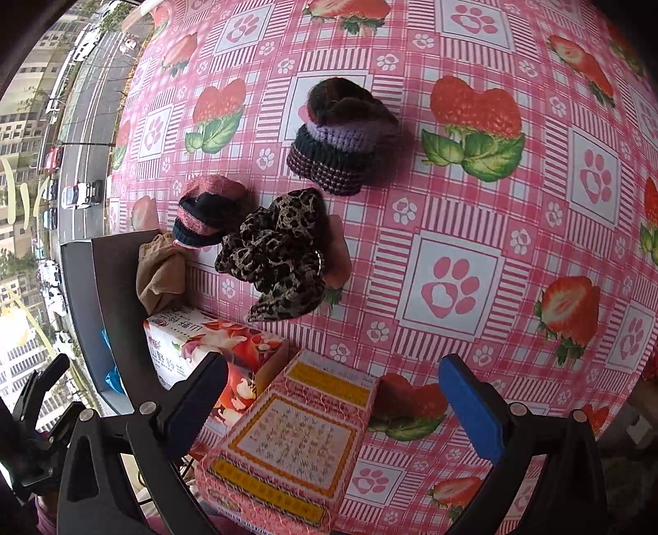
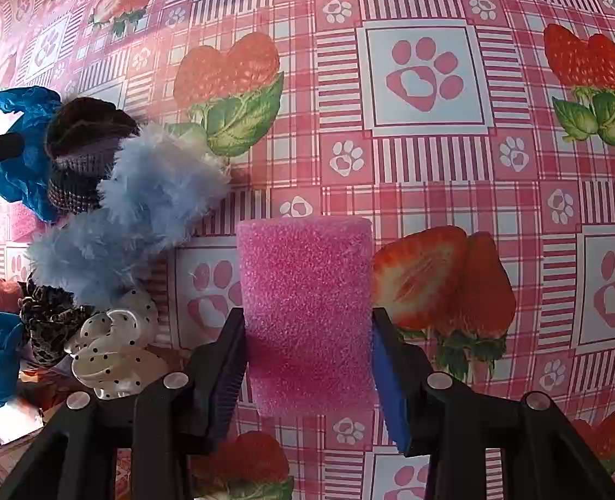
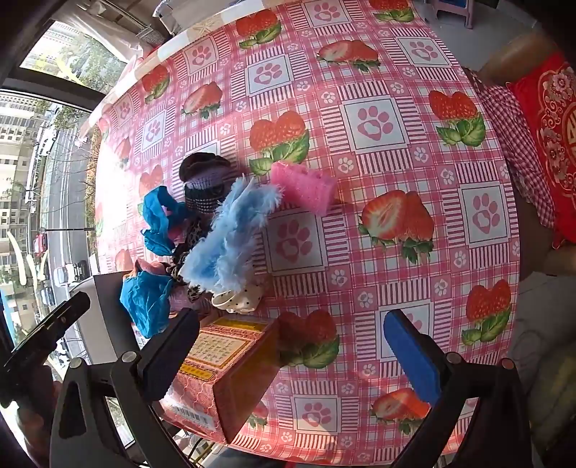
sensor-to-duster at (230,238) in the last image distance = 21.0 cm.
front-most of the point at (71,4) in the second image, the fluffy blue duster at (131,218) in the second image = The fluffy blue duster at (131,218) in the second image.
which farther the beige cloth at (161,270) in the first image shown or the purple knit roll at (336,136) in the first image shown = The beige cloth.
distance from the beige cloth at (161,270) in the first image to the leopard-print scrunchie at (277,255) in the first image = 14.1 cm.
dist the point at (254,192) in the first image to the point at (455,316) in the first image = 19.5 cm.
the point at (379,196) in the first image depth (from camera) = 17.2 cm.
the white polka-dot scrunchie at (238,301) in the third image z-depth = 22.8 cm.
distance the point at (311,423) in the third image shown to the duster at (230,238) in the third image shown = 29.8 cm.
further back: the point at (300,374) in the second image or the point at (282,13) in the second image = The point at (282,13) in the second image.
